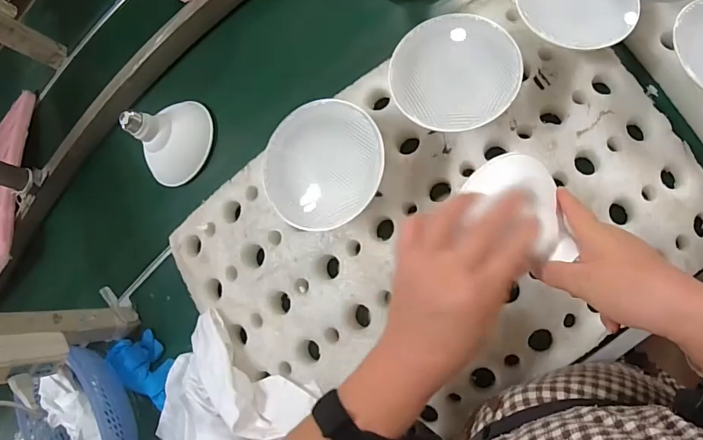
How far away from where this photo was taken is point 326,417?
312 mm

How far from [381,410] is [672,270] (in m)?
0.22

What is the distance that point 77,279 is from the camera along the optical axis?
0.67 meters

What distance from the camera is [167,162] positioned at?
1.885 ft

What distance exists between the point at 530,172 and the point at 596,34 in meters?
0.15

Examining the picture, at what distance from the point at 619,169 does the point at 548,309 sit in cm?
16.0

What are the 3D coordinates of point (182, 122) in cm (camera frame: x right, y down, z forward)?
(-22.7, -12.5, 57.7)

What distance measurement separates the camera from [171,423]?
1.877ft

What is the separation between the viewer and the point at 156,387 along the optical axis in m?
0.59

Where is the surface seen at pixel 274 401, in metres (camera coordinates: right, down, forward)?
(-0.092, 0.190, 0.479)

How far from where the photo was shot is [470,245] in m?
0.31

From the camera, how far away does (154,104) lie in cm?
65.5

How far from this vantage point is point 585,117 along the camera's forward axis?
426 mm

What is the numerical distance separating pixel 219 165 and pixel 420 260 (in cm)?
38.7

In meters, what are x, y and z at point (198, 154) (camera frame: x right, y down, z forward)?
(-0.207, -0.085, 0.593)

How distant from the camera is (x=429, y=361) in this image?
0.30 m
